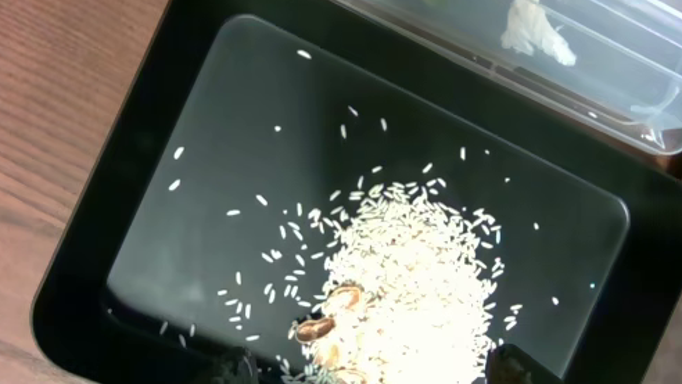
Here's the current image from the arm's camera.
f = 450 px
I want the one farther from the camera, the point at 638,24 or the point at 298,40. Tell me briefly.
The point at 298,40, I'd say.

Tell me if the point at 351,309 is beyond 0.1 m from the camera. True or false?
True

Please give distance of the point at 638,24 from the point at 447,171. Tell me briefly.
I'd say 0.110 m.

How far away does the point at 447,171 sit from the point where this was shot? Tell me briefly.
Roughly 0.236 m.

